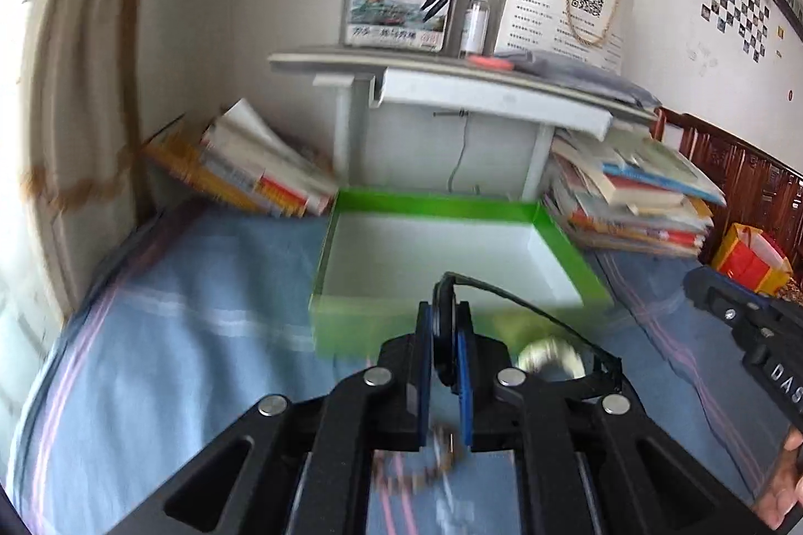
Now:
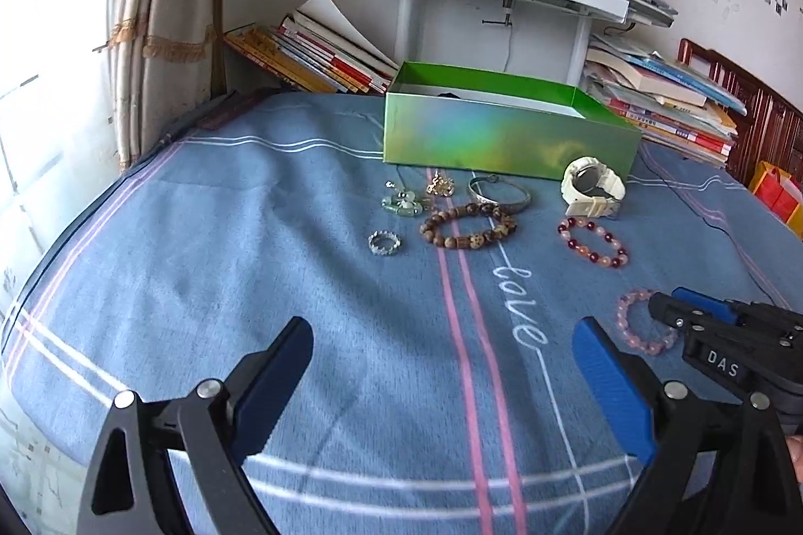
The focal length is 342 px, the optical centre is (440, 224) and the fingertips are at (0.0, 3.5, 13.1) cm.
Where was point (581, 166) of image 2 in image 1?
[537, 360]
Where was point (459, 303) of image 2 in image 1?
out of view
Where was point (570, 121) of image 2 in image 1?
[529, 299]
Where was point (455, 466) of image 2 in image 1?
out of view
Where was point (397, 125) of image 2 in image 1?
[326, 327]
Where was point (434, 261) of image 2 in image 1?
[379, 513]
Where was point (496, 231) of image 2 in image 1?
[440, 464]
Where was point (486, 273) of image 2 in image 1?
[430, 521]
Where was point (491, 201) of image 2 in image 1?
[436, 423]
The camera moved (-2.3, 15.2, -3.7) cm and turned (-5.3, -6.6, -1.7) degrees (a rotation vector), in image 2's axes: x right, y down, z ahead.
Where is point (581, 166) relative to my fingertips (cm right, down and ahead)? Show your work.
Same point in image 1: (537, 360)
Lens distortion: too large to triangulate
Depth ≈ 31.2 cm
Right of the camera ≈ 13.9 cm
Down from the camera ≈ -5.7 cm
From the fingertips = (right, down, depth) − fingertips = (13.9, -5.7, 31.2) − (0.0, 3.5, 13.1) = (13.9, -9.2, 18.1) cm
Between the fingers? no
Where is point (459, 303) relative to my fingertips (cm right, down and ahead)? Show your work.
Same point in image 1: out of view, so can't triangulate
Depth ≈ 20.0 cm
Right of the camera = (x − centre x) × depth / focal length = (459 − 440) × 20.0 / 342 = 1.1 cm
Down from the camera = (y − centre y) × depth / focal length = (303 − 224) × 20.0 / 342 = 4.6 cm
From the fingertips = (right, down, depth) − fingertips = (1.1, 4.6, 20.0) − (0.0, 3.5, 13.1) = (1.1, 1.1, 6.9) cm
Between the fingers? no
